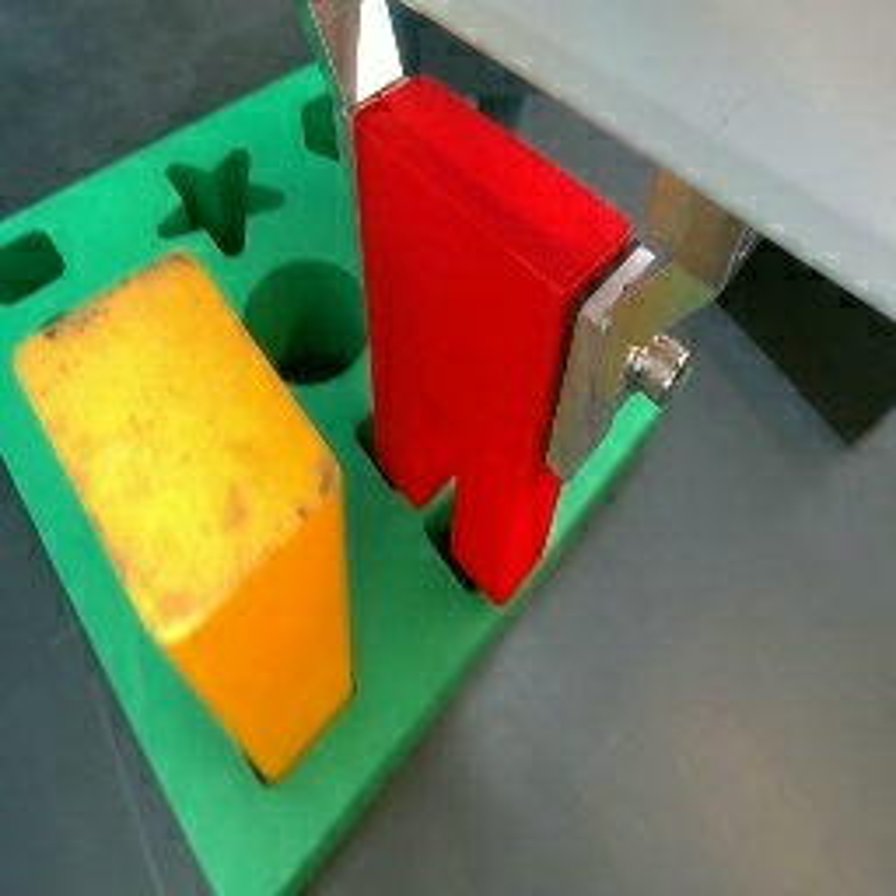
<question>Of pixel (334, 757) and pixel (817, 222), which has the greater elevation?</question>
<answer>Pixel (817, 222).</answer>
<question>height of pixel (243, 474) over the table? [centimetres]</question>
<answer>~15.2cm.</answer>
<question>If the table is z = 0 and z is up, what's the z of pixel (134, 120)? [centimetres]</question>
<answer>~2.0cm.</answer>
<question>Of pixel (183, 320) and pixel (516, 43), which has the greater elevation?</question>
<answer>Pixel (516, 43).</answer>
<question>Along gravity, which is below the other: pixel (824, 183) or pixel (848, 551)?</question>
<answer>Pixel (848, 551).</answer>
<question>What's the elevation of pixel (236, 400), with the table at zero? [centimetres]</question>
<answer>~15.2cm.</answer>
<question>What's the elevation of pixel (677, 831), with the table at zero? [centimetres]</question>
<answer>~0.0cm.</answer>
